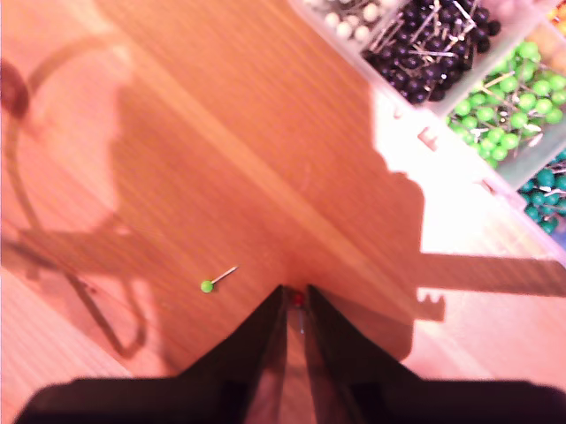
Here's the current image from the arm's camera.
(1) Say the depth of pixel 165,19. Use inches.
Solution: 4.5 inches.
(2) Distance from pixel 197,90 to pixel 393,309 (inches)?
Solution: 3.6 inches.
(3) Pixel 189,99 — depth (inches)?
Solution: 4.7 inches.
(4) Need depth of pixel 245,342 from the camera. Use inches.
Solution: 3.7 inches.
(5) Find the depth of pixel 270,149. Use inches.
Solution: 4.7 inches.
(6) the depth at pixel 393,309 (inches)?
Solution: 5.1 inches.
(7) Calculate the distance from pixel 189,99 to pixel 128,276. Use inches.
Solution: 2.5 inches.
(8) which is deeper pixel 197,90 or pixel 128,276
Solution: Pixel 128,276.
